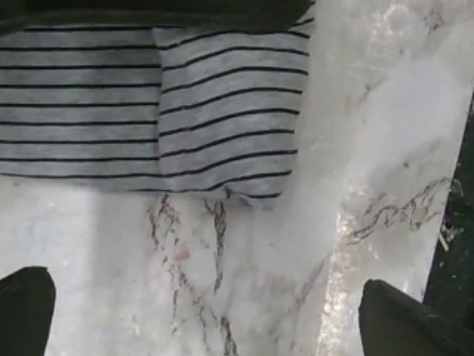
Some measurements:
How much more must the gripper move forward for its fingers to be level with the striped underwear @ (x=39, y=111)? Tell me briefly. Roughly 75 mm ahead of the tips.
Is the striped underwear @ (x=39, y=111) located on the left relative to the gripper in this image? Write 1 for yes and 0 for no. 1
